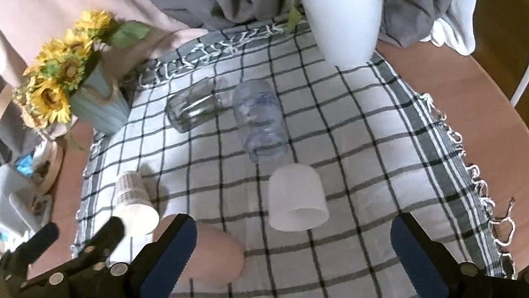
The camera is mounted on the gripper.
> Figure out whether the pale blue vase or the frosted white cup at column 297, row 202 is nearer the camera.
The frosted white cup.
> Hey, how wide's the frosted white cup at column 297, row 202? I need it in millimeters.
62mm.
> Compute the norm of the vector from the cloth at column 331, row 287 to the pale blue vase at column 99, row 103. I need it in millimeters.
537mm.
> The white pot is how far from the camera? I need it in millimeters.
362mm.
